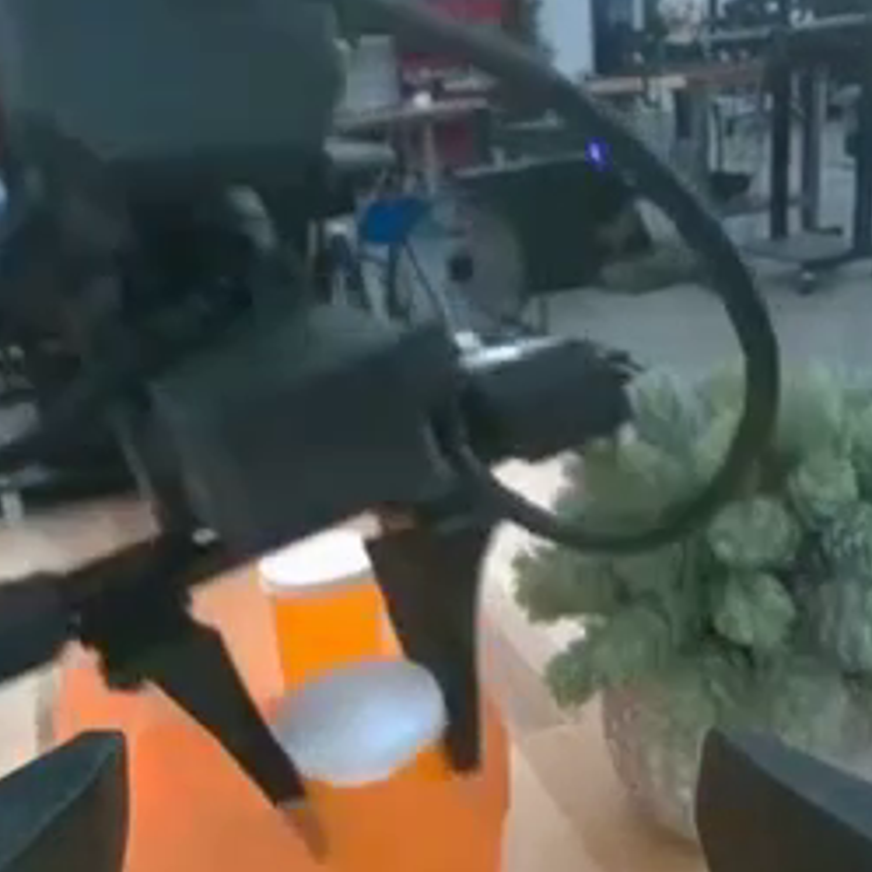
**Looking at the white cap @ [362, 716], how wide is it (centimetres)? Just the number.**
4.1

